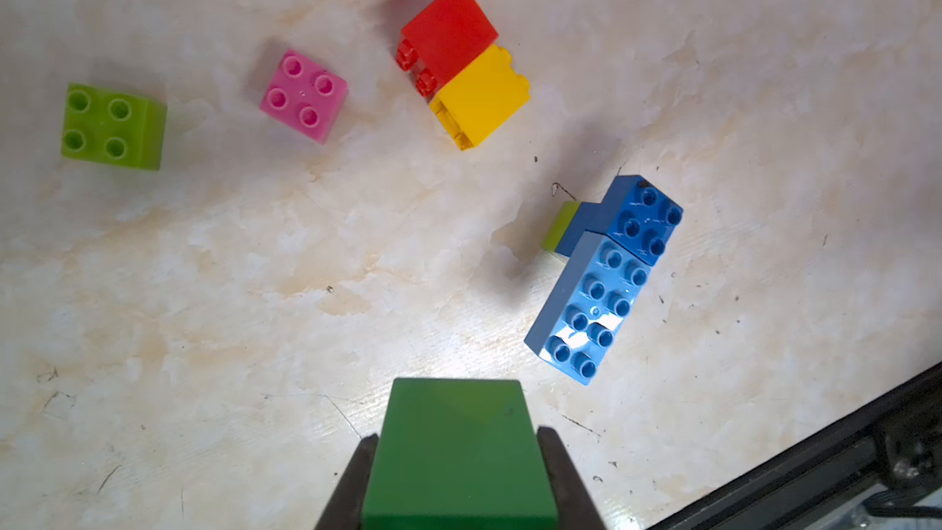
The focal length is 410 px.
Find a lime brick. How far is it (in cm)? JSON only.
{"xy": [113, 126], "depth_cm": 18.3}
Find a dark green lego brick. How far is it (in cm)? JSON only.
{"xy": [458, 480], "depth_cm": 7.3}
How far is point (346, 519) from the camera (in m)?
0.070
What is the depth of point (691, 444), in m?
0.287
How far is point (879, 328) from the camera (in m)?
0.313
